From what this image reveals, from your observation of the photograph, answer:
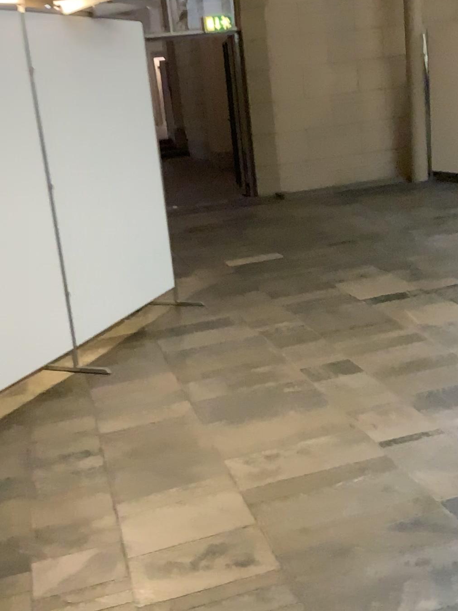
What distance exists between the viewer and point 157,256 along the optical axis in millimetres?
4961

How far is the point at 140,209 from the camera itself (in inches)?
186

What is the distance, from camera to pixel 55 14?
387 centimetres

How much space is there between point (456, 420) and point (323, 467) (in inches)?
25.7

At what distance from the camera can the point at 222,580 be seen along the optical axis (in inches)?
89.3

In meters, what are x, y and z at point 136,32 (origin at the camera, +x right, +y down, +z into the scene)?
(-0.60, -1.77, 4.59)

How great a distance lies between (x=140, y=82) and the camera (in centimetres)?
466

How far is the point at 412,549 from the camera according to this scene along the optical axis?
230 cm

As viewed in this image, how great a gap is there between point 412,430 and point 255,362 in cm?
112

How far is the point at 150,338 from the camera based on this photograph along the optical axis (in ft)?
14.6

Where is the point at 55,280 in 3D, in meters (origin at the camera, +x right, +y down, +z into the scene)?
(-0.94, -0.14, 3.93)

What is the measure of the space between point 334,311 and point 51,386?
1.80m

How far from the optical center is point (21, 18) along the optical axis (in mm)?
3600

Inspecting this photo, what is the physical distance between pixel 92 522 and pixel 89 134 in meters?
2.35

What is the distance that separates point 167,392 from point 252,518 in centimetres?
122

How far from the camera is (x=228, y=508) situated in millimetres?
2632

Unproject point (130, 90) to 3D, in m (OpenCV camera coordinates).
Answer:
(-0.63, -1.38, 4.56)
